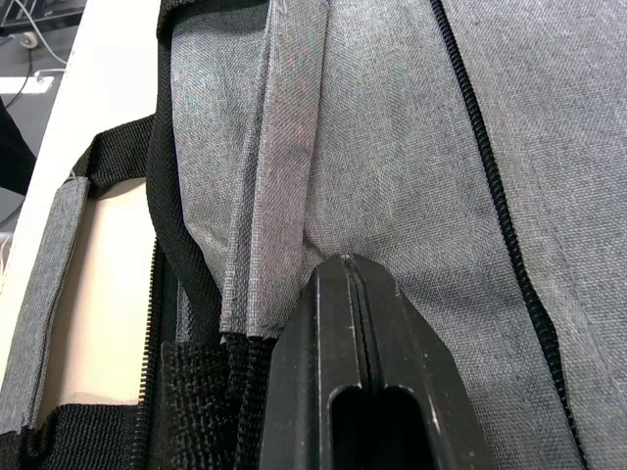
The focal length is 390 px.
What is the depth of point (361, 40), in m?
0.11
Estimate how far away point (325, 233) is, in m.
0.10
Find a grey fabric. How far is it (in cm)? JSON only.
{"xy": [23, 386], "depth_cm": 11.5}
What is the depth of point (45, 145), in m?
0.18
